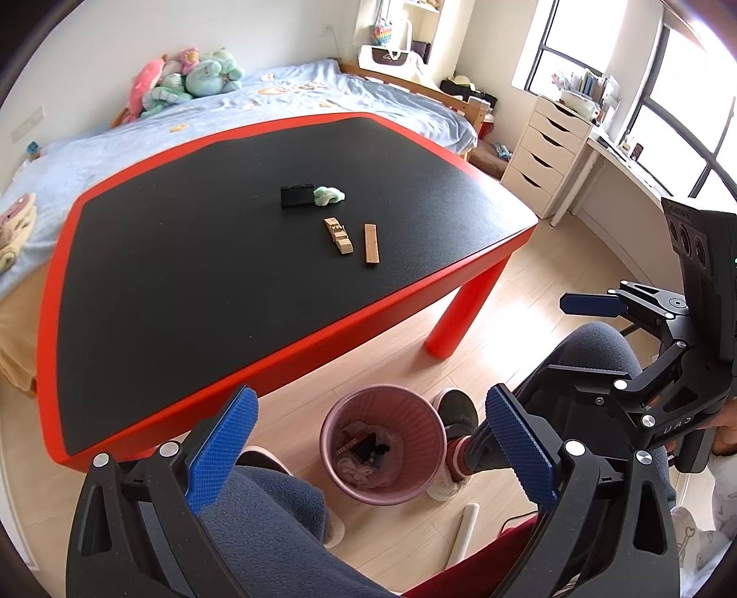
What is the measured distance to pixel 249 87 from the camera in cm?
95.2

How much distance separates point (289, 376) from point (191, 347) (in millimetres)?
85

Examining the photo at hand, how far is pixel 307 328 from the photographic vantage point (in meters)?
0.219

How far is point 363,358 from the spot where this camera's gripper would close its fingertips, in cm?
60.8

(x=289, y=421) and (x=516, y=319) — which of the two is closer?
(x=289, y=421)

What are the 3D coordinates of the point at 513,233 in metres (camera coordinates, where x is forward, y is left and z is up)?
(0.352, -0.198, 0.109)

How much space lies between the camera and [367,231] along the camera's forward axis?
29.2cm

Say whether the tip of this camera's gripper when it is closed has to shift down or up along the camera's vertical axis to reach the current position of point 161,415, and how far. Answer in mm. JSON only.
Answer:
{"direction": "down", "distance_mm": 41}

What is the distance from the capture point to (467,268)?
30.5cm

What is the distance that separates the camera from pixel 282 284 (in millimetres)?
240

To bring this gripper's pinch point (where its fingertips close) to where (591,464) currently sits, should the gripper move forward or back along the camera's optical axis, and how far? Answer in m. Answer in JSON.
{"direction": "back", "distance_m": 0.077}

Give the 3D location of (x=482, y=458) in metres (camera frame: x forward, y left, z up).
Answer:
(0.396, -0.182, -0.241)

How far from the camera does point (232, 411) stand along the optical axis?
0.290 ft

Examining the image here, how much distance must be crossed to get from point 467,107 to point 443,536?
1.367 m

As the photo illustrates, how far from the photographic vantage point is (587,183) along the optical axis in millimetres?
1354

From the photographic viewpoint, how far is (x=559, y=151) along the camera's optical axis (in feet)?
3.531

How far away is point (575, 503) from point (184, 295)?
0.286m

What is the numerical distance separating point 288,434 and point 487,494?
20.09 inches

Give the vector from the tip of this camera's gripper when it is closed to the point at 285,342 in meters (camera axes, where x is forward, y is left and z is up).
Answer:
(0.079, 0.066, 0.011)

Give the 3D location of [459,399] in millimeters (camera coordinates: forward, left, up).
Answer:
(655, -217, -218)

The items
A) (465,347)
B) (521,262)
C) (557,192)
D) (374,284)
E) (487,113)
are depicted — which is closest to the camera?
(374,284)

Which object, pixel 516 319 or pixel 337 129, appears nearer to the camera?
pixel 337 129

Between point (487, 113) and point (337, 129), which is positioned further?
point (487, 113)

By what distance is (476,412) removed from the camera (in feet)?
2.153

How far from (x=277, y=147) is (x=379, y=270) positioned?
32.2 cm

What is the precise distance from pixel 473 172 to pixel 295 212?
0.344m

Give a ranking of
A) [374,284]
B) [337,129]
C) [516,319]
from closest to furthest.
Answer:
[374,284] < [337,129] < [516,319]
